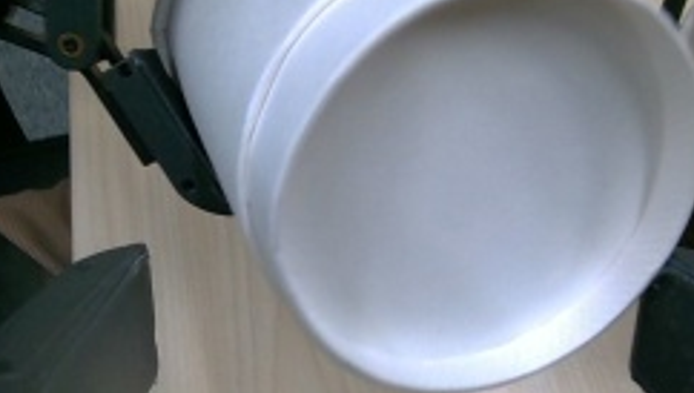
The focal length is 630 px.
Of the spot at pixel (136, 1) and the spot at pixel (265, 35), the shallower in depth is the spot at pixel (265, 35).
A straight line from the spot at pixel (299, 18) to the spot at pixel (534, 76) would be 1 in long.
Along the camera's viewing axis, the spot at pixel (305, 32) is 3 in out.
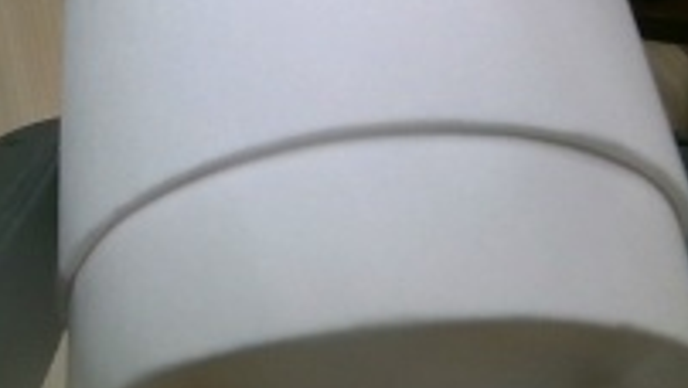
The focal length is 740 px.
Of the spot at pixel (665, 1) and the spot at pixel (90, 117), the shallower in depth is the spot at pixel (90, 117).
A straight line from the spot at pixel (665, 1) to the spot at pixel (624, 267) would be 6 in long.
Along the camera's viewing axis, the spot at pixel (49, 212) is 3 in out.
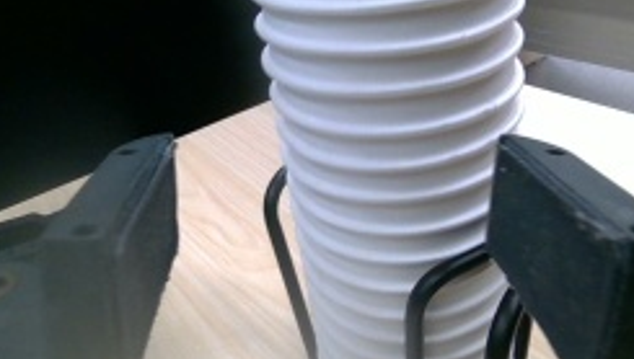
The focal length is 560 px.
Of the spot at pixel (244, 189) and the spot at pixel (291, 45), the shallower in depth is the spot at pixel (291, 45).
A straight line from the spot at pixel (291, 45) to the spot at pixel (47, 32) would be 41 in long.
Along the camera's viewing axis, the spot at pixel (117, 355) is 3 in out.
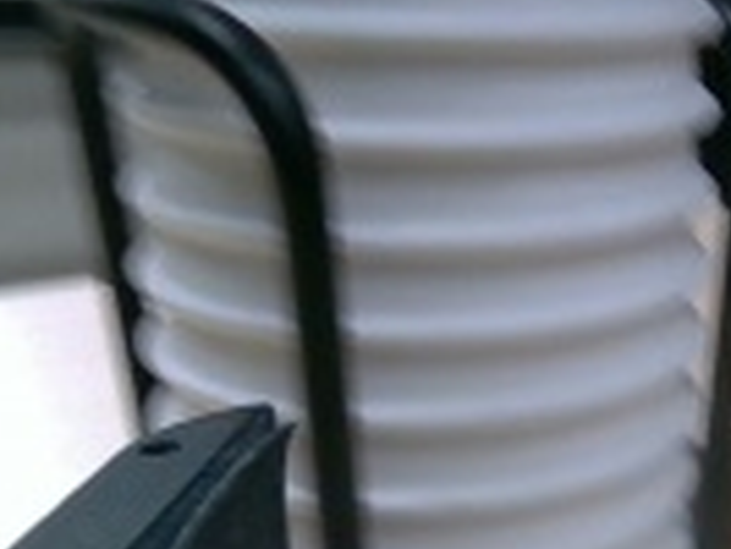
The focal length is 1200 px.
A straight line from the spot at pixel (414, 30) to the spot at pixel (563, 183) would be 1 in long.
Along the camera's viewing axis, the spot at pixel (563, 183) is 6 in out.
